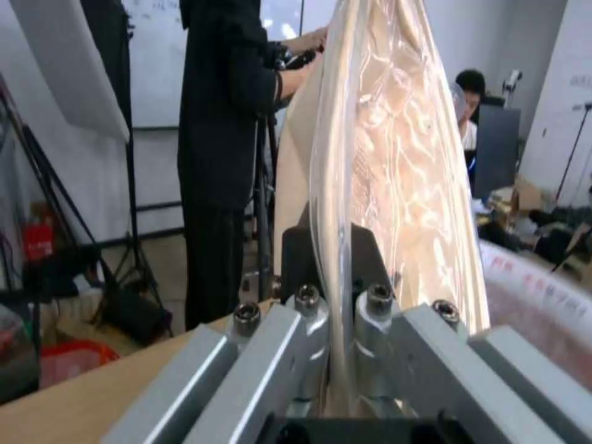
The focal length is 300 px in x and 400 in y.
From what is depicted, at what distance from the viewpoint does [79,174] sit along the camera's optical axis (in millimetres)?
2348

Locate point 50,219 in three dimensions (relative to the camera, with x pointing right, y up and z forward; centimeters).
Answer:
(-167.8, 1.4, 206.0)

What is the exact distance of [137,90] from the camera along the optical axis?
2257mm

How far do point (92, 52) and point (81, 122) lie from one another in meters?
0.427

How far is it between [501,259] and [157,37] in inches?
98.72

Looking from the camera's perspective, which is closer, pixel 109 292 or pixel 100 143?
pixel 109 292

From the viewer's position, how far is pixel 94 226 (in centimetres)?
248.7

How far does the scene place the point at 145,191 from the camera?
254.4cm

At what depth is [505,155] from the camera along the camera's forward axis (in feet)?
5.330

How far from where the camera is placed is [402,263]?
17.4 centimetres

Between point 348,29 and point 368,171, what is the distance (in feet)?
0.219

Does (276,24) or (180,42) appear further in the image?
(276,24)

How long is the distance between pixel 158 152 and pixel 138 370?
2.214m

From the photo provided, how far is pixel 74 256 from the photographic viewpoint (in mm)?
1989

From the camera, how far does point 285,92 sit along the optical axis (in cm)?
91.3

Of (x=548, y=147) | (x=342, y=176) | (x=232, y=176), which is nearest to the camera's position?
(x=342, y=176)

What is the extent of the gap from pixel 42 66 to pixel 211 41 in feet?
3.657

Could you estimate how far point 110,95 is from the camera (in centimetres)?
131.6

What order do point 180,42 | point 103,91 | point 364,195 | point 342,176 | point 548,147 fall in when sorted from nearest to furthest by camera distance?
point 342,176
point 364,195
point 103,91
point 180,42
point 548,147

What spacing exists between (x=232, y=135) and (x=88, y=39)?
751mm

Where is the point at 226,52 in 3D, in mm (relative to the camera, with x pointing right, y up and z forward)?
(-190, 359, 849)

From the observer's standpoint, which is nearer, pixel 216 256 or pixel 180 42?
pixel 216 256

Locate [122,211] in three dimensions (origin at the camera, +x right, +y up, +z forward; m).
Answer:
(-1.470, 0.069, 2.572)
